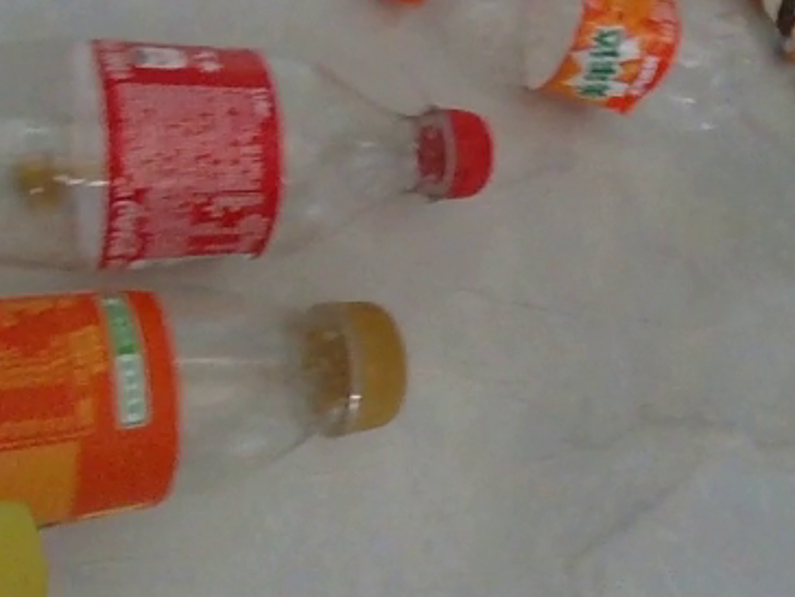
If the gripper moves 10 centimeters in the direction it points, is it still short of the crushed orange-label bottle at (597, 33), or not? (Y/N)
Y.

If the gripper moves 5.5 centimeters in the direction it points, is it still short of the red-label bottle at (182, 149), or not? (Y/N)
Y.

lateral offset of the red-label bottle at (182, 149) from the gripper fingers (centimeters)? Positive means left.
7.1

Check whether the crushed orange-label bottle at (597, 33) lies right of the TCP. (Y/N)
Y.

